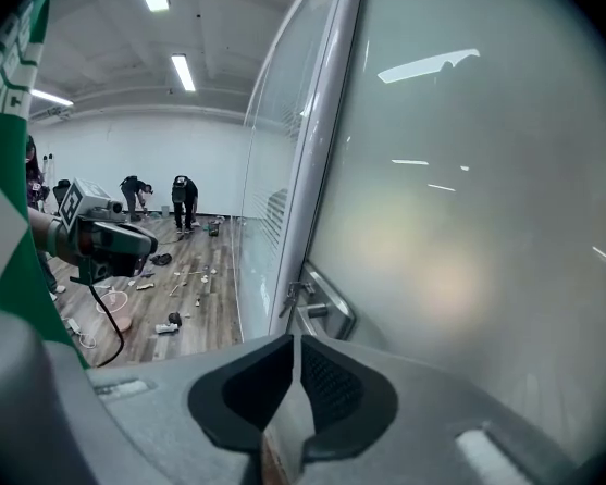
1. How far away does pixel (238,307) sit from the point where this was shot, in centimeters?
143.7 centimeters
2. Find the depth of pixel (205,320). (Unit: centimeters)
120.5 centimeters
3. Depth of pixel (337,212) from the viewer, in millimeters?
298 millimeters
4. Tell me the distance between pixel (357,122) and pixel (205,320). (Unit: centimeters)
159.4 centimeters
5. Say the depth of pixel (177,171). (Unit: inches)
122.0 inches
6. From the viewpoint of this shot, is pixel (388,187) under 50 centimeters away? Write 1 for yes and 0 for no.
1
